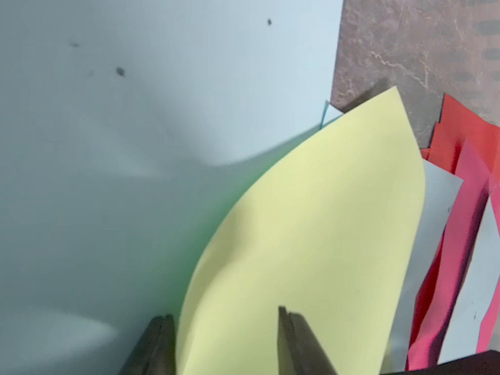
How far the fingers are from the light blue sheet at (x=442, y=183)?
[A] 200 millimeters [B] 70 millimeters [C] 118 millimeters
[A] 200 millimeters
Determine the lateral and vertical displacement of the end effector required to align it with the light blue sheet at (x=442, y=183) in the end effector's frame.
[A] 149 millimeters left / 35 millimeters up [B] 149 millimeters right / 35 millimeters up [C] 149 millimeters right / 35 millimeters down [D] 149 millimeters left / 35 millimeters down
[C] 149 millimeters right / 35 millimeters down
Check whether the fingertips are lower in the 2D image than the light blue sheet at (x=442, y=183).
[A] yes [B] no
[A] yes
